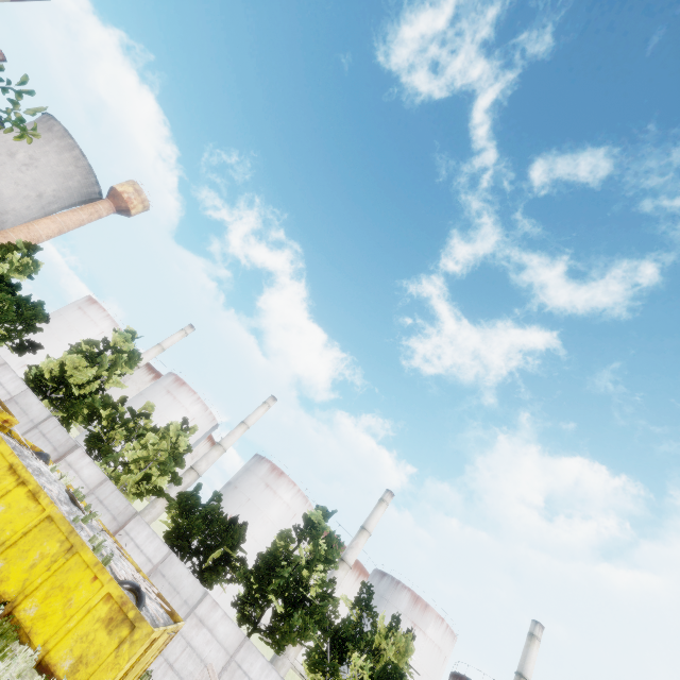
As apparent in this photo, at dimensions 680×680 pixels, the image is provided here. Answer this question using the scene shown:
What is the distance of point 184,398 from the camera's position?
54.7 meters

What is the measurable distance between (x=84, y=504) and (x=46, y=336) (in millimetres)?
55329

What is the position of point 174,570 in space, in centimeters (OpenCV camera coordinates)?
(-869, 1209, 1788)

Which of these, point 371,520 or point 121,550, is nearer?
point 121,550

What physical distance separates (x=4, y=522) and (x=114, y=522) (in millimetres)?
7431

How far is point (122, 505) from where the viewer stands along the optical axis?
19.2 m

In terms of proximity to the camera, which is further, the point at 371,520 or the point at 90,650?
the point at 371,520

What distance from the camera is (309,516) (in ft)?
75.5

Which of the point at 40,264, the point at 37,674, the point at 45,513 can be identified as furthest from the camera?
the point at 40,264

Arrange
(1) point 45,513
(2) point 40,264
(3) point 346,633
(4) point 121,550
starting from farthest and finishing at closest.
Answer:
(2) point 40,264
(3) point 346,633
(4) point 121,550
(1) point 45,513

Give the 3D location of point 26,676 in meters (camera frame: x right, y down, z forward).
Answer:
(-9.03, 9.67, 9.77)

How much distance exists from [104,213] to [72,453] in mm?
78533

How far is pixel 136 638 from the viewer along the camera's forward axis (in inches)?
428

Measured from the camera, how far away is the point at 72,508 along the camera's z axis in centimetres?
1406

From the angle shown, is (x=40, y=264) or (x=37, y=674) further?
(x=40, y=264)

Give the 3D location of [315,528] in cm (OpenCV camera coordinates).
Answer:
(-167, 1261, 2273)

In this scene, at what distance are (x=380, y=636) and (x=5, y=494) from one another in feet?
71.4

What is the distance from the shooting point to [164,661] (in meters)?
15.8

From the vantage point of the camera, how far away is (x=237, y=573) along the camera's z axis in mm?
19266

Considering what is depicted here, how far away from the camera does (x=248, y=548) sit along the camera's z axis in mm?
44344

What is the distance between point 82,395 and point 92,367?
242 centimetres

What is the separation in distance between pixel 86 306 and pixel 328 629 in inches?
2575

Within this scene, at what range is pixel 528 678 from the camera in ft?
137
